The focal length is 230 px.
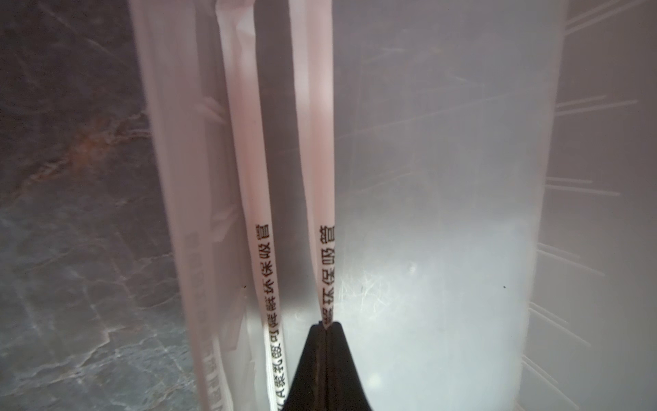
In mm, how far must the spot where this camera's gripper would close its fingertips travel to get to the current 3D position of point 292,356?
34

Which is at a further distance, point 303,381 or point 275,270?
point 275,270

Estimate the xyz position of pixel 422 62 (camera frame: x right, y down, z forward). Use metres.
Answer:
(0.043, -0.059, 0.102)

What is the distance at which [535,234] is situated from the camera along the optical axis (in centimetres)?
13.1

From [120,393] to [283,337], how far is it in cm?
7.7

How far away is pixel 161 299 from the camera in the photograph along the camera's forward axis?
10.2cm

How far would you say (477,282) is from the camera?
0.130 meters

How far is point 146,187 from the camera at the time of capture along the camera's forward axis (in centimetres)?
9.3

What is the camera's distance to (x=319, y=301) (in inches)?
4.16

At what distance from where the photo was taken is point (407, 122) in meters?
0.105

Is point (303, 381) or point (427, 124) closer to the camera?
point (303, 381)

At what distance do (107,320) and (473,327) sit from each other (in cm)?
18.6

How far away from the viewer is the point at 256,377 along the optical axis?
116mm

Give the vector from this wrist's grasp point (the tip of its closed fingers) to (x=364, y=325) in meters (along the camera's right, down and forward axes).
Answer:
(0.020, 0.009, 0.026)

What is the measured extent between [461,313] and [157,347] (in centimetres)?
15.7

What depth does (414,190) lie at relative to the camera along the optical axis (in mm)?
112

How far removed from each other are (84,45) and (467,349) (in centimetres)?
22.4

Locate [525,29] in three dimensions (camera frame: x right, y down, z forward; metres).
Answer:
(0.095, -0.077, 0.109)

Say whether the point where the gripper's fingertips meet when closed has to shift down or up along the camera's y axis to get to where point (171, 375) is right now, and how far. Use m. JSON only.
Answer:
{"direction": "down", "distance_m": 0.026}

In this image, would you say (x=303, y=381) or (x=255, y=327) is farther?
(x=255, y=327)

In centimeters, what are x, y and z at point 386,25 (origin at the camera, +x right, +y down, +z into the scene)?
(2.5, -7.0, 9.6)

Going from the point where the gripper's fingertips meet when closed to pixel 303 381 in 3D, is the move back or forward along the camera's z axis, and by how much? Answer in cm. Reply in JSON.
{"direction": "back", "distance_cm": 3.0}

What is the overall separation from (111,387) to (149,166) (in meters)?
0.097

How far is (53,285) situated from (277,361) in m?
0.097

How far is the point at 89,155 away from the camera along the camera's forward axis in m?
0.088
